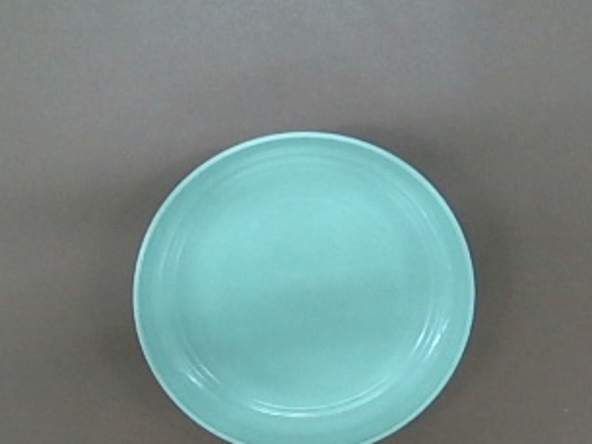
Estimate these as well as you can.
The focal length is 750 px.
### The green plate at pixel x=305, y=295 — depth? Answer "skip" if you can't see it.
Approx. 45.3 centimeters.

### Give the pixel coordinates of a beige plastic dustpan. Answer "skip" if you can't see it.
skip

